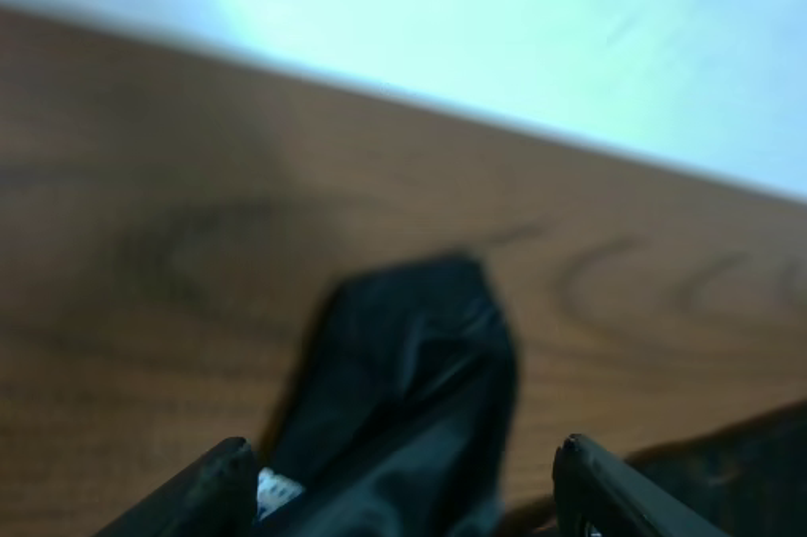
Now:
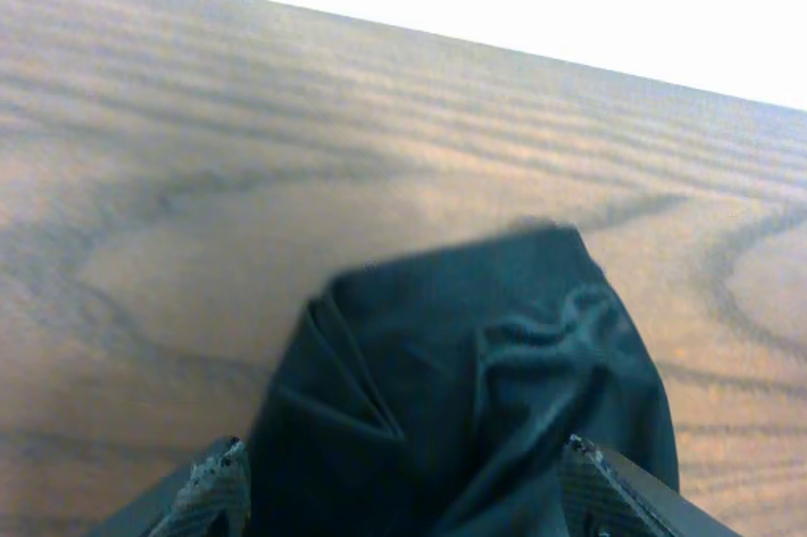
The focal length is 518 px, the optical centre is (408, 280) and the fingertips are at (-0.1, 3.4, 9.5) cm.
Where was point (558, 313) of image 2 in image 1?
[463, 312]
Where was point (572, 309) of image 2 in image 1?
[472, 310]
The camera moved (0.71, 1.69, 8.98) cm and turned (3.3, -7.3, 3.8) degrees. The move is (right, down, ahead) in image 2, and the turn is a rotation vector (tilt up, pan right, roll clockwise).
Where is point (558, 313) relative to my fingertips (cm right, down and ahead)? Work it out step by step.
In image 1: (463, 312)
Lens distortion: small
Without the rotation = (463, 312) rotated by (-3.3, 7.3, -3.8) degrees = (535, 337)
Parallax in y = 337 − 313 = 24 px
Pixels from centre = 337 − 280 = 57 px
Depth = (focal length × move down − pixels from centre × move ahead) ÷ parallax = (518 × 1.69 − 57 × 8.98) ÷ 24 = (875.42 − 511.86) ÷ 24 = 363.56 ÷ 24 = 15.1 cm
Right of the camera = (x − centre x) × depth ÷ focal length = (558 − 408) × 15.1 ÷ 518 = 4.4 cm
Down from the camera = (y − centre y) × depth ÷ focal length = (313 − 280) × 15.1 ÷ 518 = 1.0 cm
From the fingertips = (right, down, depth) − fingertips = (4.4, 1.0, 15.1) − (-0.1, 3.4, 9.5) = (4.5, -2.4, 5.6) cm
Between the fingers? no
